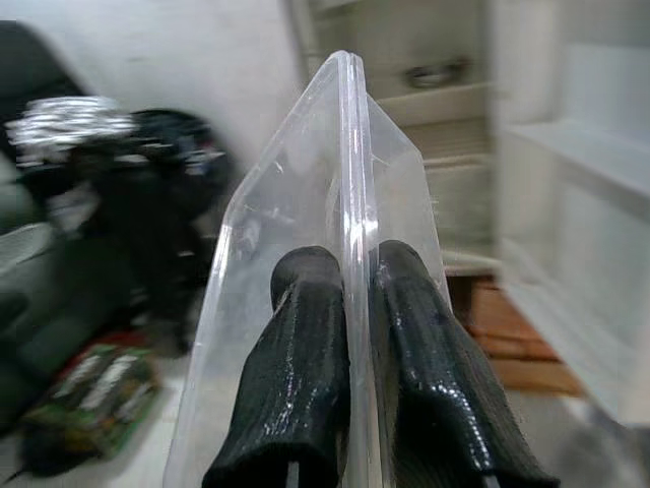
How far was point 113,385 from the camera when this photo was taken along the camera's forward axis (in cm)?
101.3

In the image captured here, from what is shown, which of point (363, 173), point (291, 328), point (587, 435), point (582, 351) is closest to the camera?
point (291, 328)

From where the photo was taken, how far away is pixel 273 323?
0.227 ft

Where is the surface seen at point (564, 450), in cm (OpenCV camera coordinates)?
(48.4, 43.0, 82.7)

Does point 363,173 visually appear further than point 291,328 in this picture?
Yes

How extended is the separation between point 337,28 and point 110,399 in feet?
3.395

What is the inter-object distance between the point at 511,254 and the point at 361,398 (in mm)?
808

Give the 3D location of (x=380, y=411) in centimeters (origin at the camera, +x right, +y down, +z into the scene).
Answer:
(1.0, 3.0, 7.1)

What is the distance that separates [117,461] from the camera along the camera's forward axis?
0.989 metres

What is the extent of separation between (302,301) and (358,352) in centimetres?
1.5

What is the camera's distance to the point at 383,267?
82 mm

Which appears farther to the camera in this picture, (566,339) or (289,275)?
(566,339)

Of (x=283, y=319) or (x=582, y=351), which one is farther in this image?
(x=582, y=351)

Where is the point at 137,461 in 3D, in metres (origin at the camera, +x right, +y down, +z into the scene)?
(-0.445, 0.531, 0.976)

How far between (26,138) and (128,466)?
812 millimetres

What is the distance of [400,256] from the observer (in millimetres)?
85

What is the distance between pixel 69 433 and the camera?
0.967 m

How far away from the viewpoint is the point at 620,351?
1.721ft

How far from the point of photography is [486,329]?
0.903 meters

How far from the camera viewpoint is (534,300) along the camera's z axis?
2.472ft

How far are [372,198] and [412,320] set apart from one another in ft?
0.133

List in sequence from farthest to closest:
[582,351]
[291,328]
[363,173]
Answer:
[582,351] → [363,173] → [291,328]

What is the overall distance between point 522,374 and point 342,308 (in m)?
0.985
